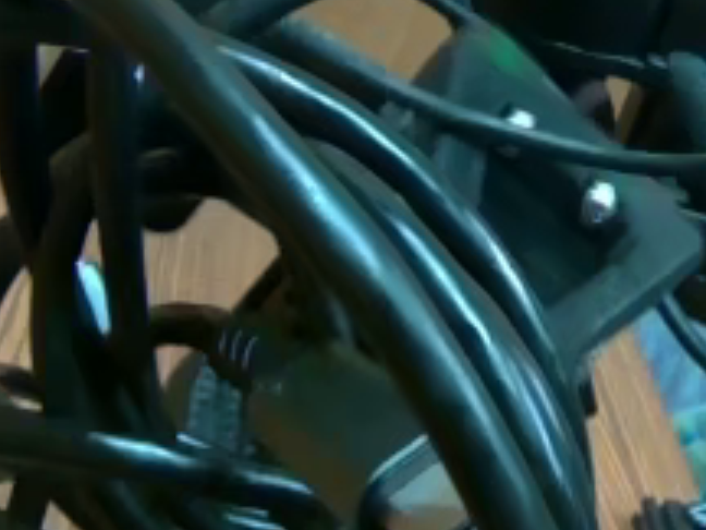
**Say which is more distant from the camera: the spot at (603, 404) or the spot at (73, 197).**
The spot at (603, 404), by depth.

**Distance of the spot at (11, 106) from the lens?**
12.5 cm or so.

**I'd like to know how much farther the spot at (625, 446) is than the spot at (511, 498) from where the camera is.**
About 57.3 cm further away.

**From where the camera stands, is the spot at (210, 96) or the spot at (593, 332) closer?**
The spot at (210, 96), it seems.

